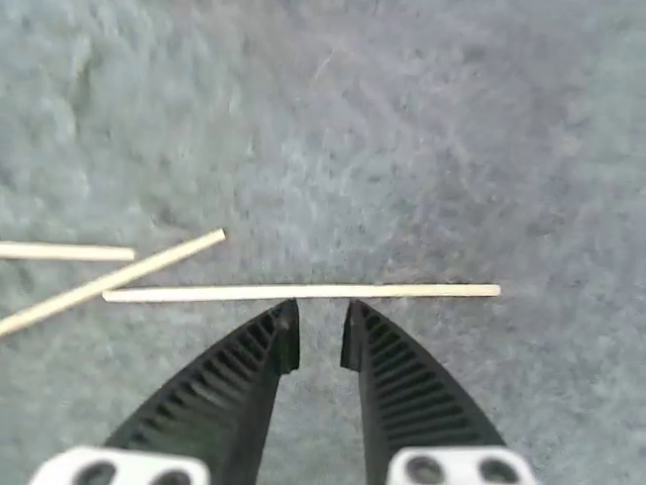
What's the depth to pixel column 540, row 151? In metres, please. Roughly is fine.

0.24

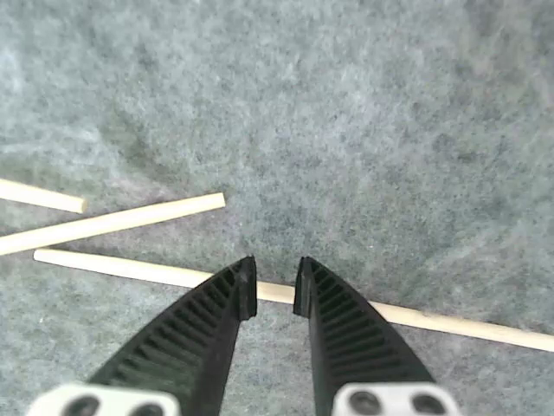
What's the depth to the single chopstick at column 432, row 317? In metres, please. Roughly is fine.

0.14

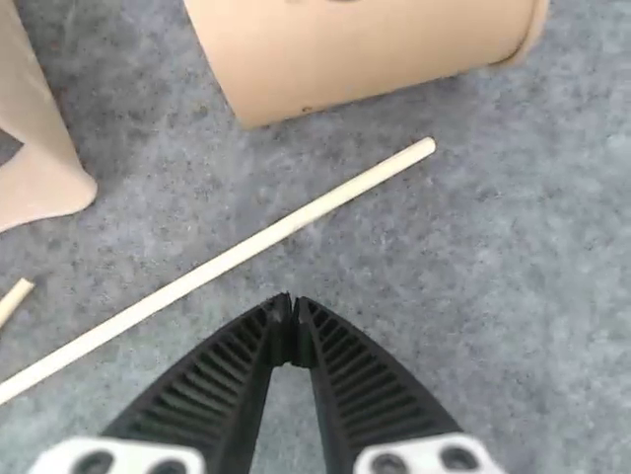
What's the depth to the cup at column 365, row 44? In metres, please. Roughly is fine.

0.12

